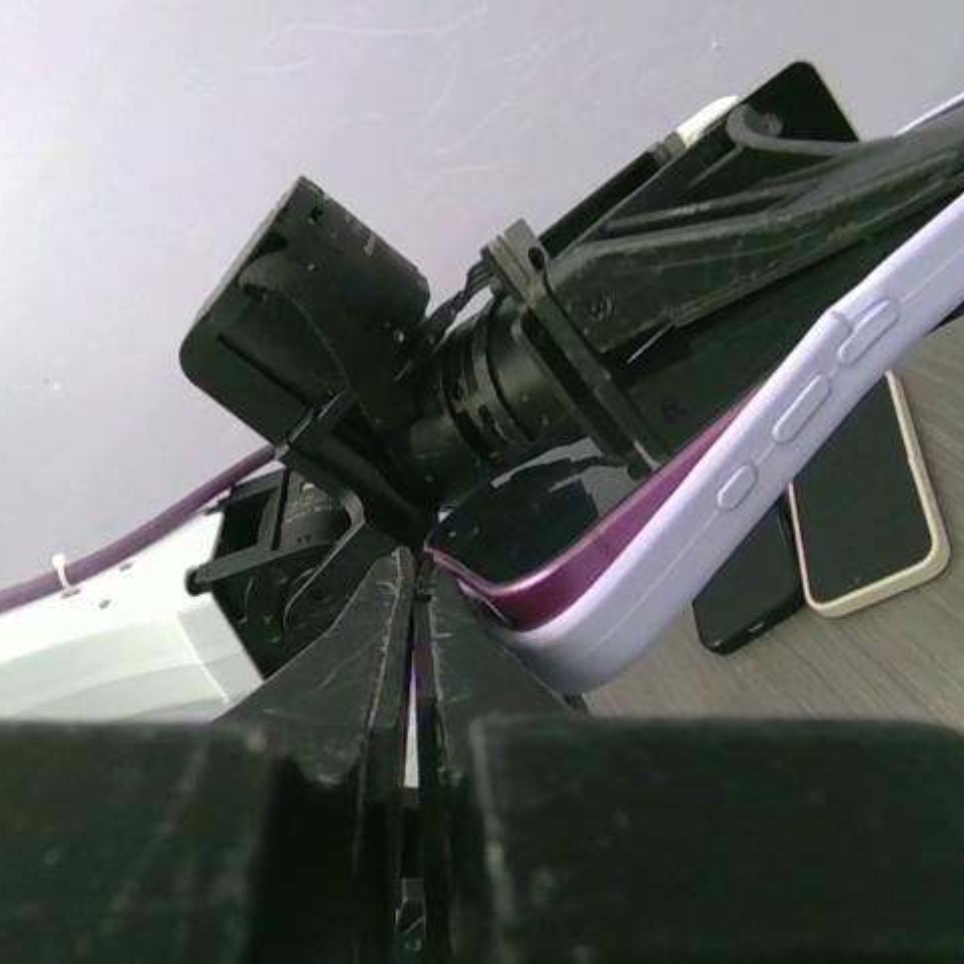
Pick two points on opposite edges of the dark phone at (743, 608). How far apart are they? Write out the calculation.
Real span ≈ 7.7 cm
Edges: (709, 650), (794, 548)
Span in pixels = √((794 − 709)² + (650 − 548)²) = 133 px
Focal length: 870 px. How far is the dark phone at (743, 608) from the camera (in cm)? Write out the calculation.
Depth = focal length × real span ÷ span in pixels = 870 × 7.7 ÷ 133 = 50.4 cm
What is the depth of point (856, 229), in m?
0.144
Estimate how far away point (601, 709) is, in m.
0.582
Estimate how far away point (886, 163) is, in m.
0.145
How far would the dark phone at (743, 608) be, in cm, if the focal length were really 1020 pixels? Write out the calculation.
Depth = focal length × real span ÷ span in pixels = 1020 × 7.7 ÷ 133 = 59.1 cm
